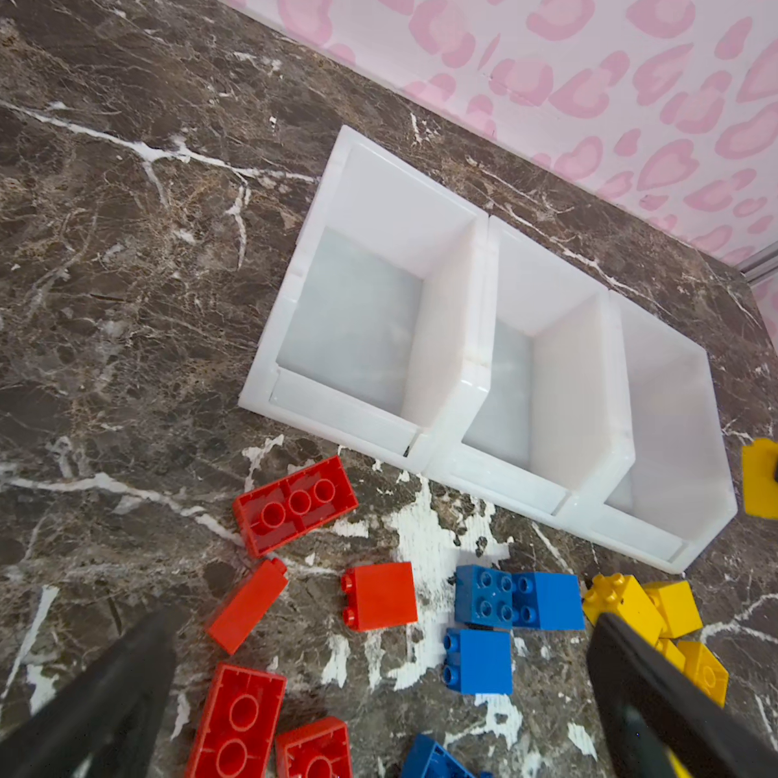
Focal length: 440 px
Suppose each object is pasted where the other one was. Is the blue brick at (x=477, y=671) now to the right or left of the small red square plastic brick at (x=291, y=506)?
left
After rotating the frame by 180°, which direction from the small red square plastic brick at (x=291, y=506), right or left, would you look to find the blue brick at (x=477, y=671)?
left
